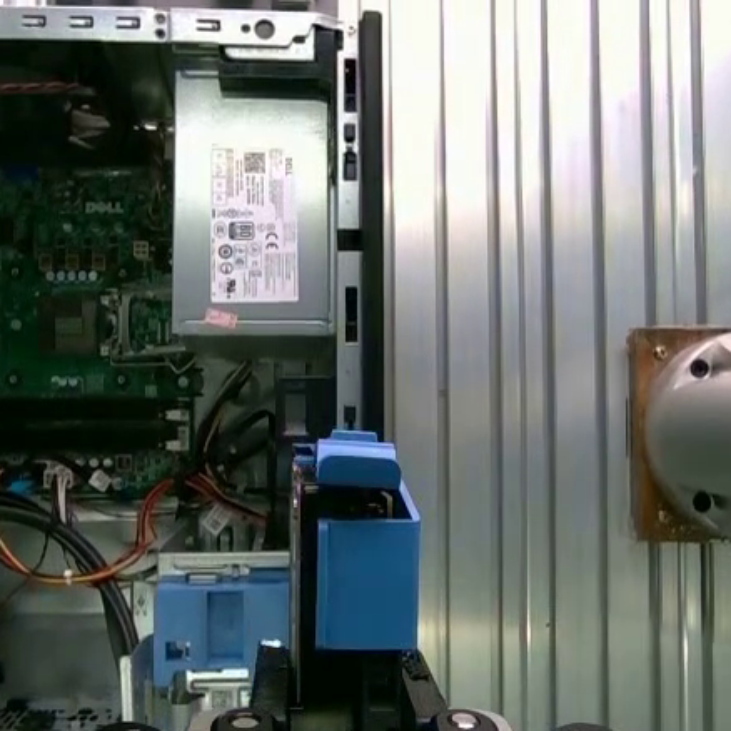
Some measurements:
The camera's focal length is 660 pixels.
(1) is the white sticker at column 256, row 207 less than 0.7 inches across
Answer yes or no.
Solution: no
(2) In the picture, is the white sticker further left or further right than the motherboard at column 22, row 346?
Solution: right
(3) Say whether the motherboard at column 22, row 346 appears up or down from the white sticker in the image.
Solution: down
